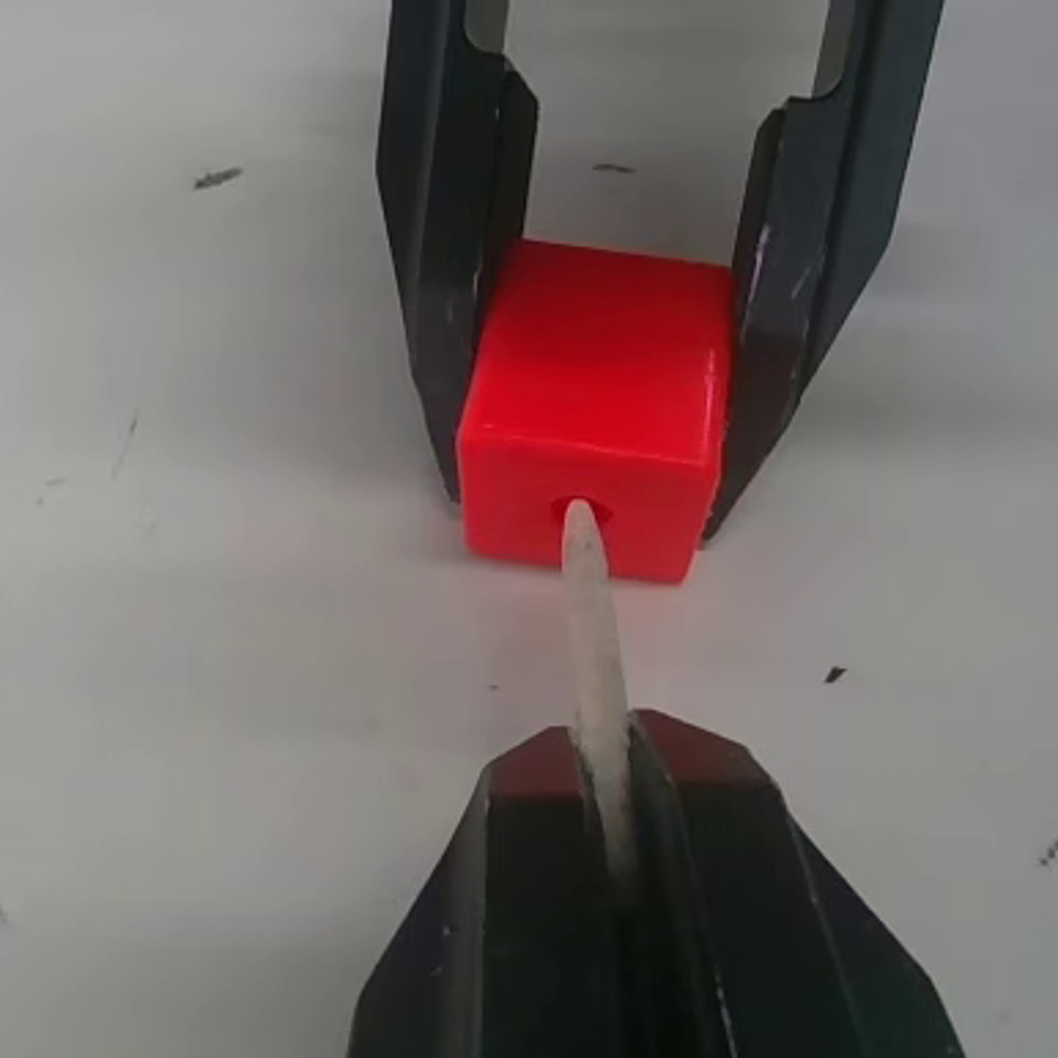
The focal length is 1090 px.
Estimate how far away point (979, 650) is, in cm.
13.6
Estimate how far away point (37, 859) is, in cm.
12.9
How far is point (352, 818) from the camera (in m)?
0.129
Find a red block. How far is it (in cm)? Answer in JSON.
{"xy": [596, 415], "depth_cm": 12.0}
